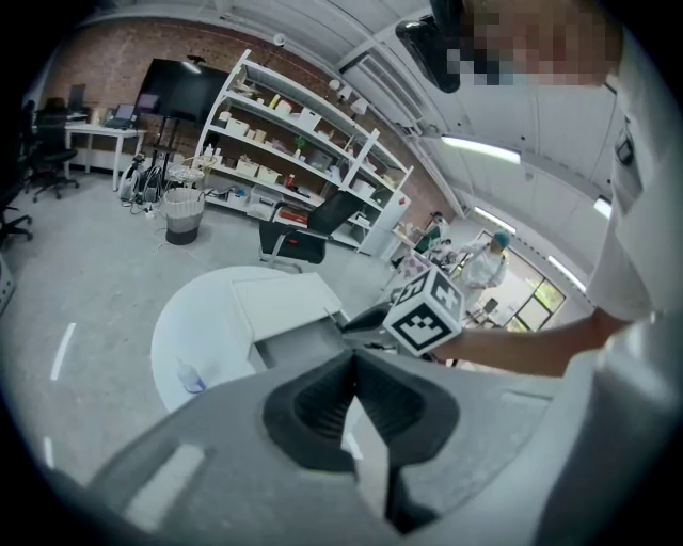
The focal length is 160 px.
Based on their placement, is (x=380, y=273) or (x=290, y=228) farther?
(x=380, y=273)

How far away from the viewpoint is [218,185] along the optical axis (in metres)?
1.837

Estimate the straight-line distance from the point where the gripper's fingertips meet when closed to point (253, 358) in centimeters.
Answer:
27.0

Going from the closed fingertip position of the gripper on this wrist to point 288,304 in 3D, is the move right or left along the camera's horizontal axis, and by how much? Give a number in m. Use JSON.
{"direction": "left", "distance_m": 0.138}

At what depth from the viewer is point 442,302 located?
165 millimetres

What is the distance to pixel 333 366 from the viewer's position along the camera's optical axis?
0.085 meters

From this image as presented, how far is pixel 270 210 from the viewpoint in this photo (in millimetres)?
1903

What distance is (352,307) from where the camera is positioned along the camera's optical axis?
6.019 feet

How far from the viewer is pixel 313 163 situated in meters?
2.047

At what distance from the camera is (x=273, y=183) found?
1955 millimetres

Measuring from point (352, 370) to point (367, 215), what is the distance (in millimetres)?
3501

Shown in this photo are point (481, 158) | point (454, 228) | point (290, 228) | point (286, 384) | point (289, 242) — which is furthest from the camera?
point (454, 228)

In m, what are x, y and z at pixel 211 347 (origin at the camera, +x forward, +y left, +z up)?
(0.240, 0.263, -0.147)

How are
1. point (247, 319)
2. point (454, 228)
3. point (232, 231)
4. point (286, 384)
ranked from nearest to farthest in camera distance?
point (286, 384)
point (247, 319)
point (232, 231)
point (454, 228)

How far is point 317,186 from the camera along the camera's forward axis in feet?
8.598

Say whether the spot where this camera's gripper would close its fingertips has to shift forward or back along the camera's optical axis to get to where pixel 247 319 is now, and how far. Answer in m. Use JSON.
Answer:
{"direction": "forward", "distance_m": 0.143}

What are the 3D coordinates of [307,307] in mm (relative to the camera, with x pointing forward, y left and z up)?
(367, 94, -86)

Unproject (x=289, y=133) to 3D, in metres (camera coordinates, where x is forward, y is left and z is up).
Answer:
(1.932, 0.884, 2.097)

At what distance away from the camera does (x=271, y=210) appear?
190.4cm

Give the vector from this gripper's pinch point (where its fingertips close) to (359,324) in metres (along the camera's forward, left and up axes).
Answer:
(0.181, -0.013, -0.047)

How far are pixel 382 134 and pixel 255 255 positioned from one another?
3.138m

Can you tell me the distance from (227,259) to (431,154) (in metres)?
4.485

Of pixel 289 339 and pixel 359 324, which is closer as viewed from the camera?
pixel 359 324

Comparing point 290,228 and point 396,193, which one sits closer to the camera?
point 290,228

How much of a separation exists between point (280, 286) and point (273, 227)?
3.817ft

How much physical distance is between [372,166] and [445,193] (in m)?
2.984

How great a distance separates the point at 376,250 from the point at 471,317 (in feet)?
9.605
